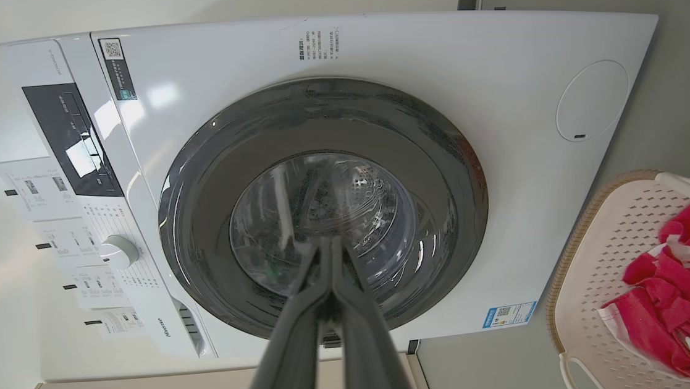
The spot at 545,387 has a depth from the camera of 68.8 cm.
Of the spot at 37,263 and the spot at 471,192, the shallower in depth is the spot at 471,192.
The camera sees the door seen at 322,207 at a depth of 53.4 cm.
Of the spot at 409,125 and the spot at 532,203, the one sitting further away is the spot at 532,203.
The real-world distance between the door seen at 322,207 and the basket seen at 607,250 is approximately 42.5 cm.
The distance separating the spot at 37,263 and the spot at 545,387 is roughly 171.9 cm.
